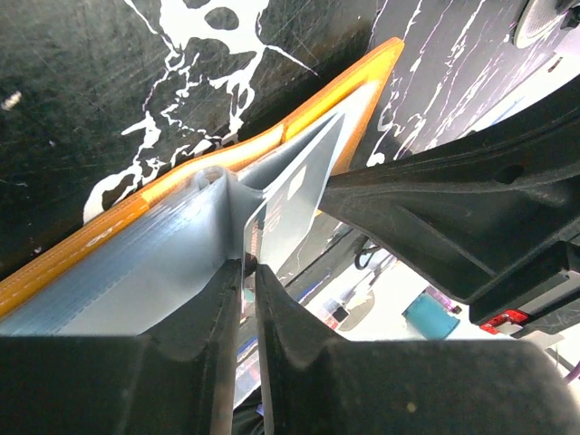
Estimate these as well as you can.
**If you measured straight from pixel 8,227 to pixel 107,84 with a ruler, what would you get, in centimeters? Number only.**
3.5

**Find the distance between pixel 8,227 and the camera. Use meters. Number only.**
0.073

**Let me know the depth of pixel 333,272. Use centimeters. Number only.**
43.6

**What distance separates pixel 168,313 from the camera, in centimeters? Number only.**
12.3

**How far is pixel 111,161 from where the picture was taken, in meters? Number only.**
0.082

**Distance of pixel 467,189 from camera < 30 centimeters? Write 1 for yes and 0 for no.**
1

